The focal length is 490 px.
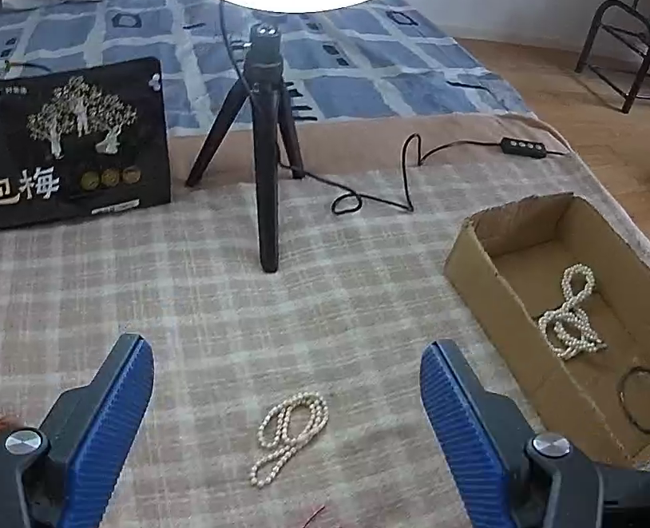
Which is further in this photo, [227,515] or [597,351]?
[597,351]

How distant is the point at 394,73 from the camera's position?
2.512 ft

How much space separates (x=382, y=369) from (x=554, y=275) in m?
0.22

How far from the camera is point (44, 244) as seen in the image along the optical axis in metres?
0.40

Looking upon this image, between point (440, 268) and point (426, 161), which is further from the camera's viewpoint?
point (426, 161)

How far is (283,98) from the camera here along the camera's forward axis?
406mm

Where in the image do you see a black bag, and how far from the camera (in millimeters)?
[48,146], 374 millimeters

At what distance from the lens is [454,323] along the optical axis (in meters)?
0.42

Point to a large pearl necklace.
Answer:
[571,317]

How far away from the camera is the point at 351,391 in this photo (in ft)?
1.19

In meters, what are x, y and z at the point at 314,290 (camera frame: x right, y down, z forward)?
(-0.009, 0.022, 0.420)

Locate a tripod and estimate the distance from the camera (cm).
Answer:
[267,162], 39.9 cm

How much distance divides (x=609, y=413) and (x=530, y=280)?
0.509 feet

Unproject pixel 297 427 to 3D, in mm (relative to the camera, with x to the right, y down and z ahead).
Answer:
(-18, 116, 336)

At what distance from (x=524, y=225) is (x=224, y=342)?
1.016 feet

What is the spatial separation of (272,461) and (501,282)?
0.711 feet

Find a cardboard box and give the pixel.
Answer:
(470, 265)

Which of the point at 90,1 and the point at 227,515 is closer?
the point at 227,515

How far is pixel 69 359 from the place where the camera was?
1.099 feet

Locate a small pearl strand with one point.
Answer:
[288, 434]

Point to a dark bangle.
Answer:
(646, 401)

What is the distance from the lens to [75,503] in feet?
0.22

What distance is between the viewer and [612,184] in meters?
1.24
